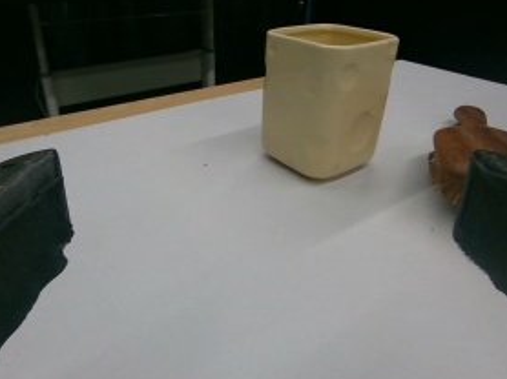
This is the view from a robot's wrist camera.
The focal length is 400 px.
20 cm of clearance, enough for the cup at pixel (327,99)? Yes.
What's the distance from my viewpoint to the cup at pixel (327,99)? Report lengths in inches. Roughly 11.2 in from the viewpoint.
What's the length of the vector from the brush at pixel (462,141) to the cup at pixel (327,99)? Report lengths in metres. roughly 0.112 m
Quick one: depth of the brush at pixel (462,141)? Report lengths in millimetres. Estimated at 301 mm.
